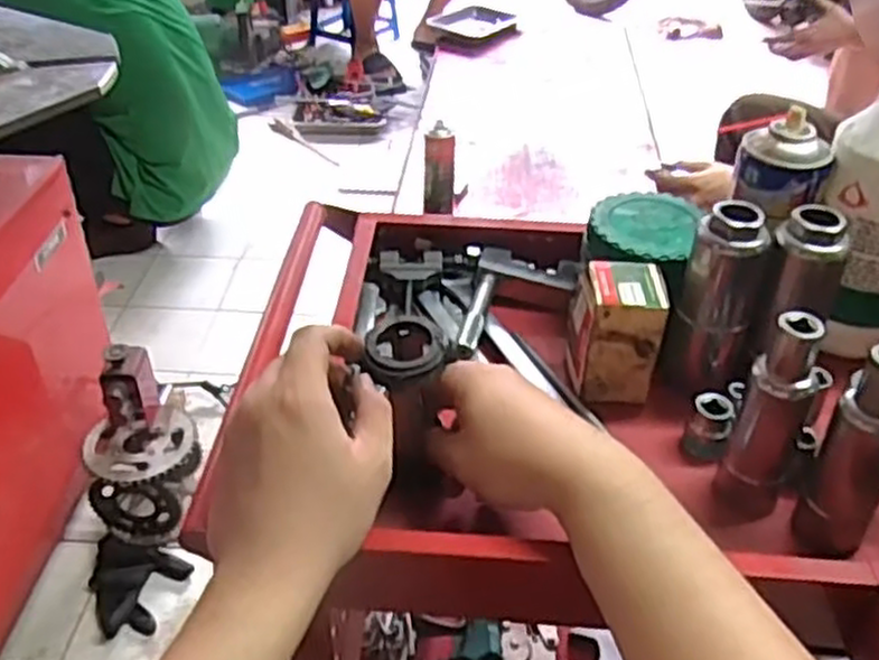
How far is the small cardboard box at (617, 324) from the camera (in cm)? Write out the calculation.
Endpoints: (616, 261), (616, 404)
Real span ≈ 10.3 cm
Span in pixels = 404 - 261 = 143 px
Focal length ≈ 840 px
Depth = focal length · real span / span in pixels = 840 · 10.3 / 143 = 60.5 cm
